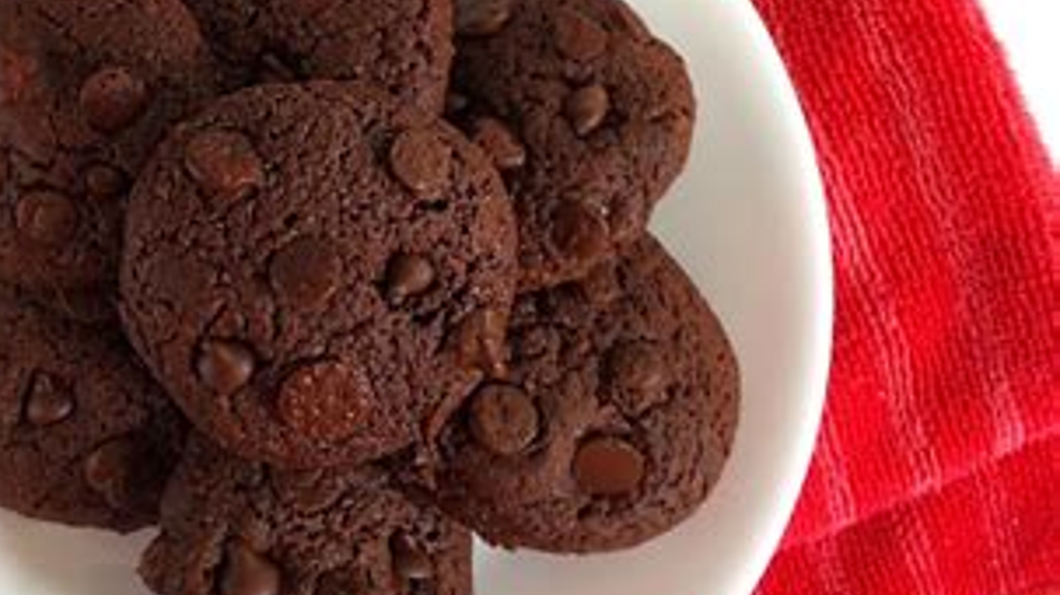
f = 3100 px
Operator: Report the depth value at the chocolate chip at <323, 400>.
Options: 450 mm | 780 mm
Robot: 450 mm
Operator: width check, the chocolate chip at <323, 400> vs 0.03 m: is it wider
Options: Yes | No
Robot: No
